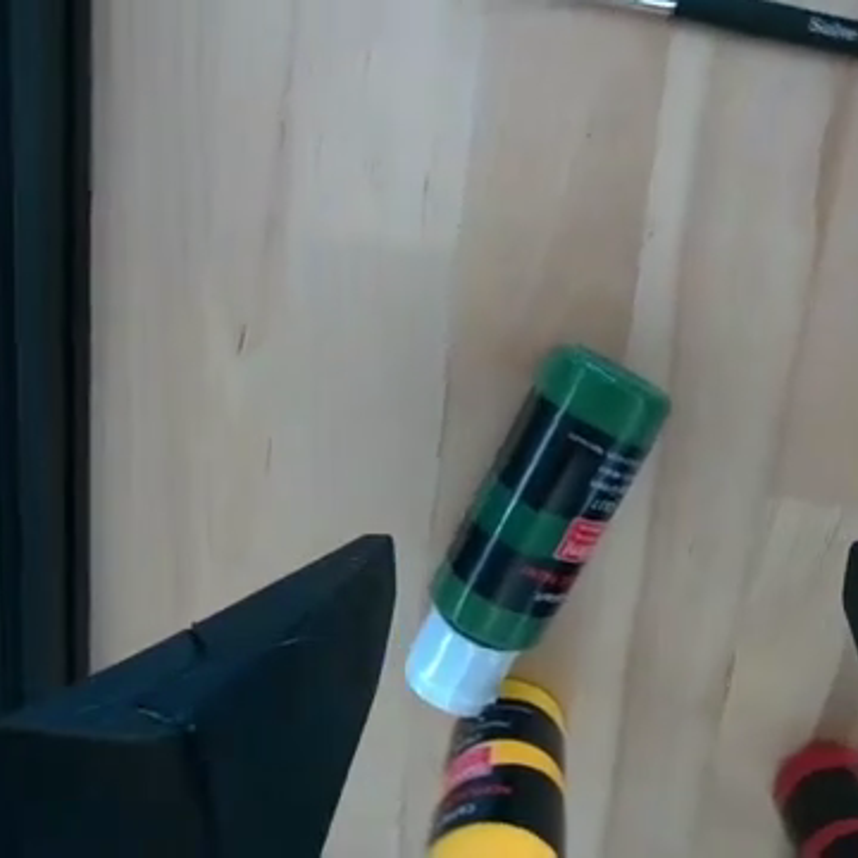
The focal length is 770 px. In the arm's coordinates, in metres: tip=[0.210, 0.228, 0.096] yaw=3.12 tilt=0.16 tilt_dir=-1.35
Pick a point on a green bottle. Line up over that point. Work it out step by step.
Green bottle: pixel (544, 515)
Spot straight below the gripper: (602, 456)
Offset right in the picture ≈ -0.014 m
Offset up in the picture ≈ -0.014 m
Picture right, in the arm's axes = (cos(yaw), sin(yaw)) = (cos(3.12), sin(3.12)) = (-1.000, 0.022)
Picture up, in the arm's axes = (-sin(yaw), cos(yaw)) = (-0.022, -1.000)
Move = offset right · picture right + offset up · picture up = -0.014 · (-1.000, 0.022) + (-0.014) · (-0.022, -1.000) = (0.014, 0.014) m
Goal = tip + move = (0.210, 0.228) + (0.014, 0.014) = (0.224, 0.242) m
Length of the move = √(0.014² + 0.014²) = 0.01980 m
Lined up before moving (within 0.02 m)? 0.01980 < 0.02, so yes
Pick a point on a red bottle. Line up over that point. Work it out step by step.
Red bottle: pixel (823, 799)
Spot straight below the gripper: (602, 456)
Offset right in the picture ≈ 0.065 m
Offset up in the picture ≈ -0.104 m
Picture right, in the arm's axes = (cos(yaw), sin(yaw)) = (cos(3.12), sin(3.12)) = (-1.000, 0.022)
Picture up, in the arm's axes = (-sin(yaw), cos(yaw)) = (-0.022, -1.000)
Move = offset right · picture right + offset up · picture up = 0.065 · (-1.000, 0.022) + (-0.104) · (-0.022, -1.000) = (-0.063, 0.105) m
Goal = tip + move = (0.210, 0.228) + (-0.063, 0.105) = (0.147, 0.333) m
Length of the move = √((-0.063)² + 0.105²) = 0.122 m
Lined up before moving (within 0.02 m)? 0.122 ≥ 0.02, so no
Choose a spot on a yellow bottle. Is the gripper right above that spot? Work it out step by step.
Yellow bottle: pixel (501, 782)
Spot straight below the gripper: (602, 456)
Offset right in the picture ≈ -0.024 m
Offset up in the picture ≈ -0.078 m
Picture right, in the arm's axes = (cos(yaw), sin(yaw)) = (cos(3.12), sin(3.12)) = (-1.000, 0.022)
Picture up, in the arm's axes = (-sin(yaw), cos(yaw)) = (-0.022, -1.000)
Move = offset right · picture right + offset up · picture up = -0.024 · (-1.000, 0.022) + (-0.078) · (-0.022, -1.000) = (0.026, 0.077) m
Goal = tip + move = (0.210, 0.228) + (0.026, 0.077) = (0.236, 0.305) m
Length of the move = √(0.026² + 0.077²) = 0.081 m
Lined up (within 0.02 m)? 0.081 ≥ 0.02, so no
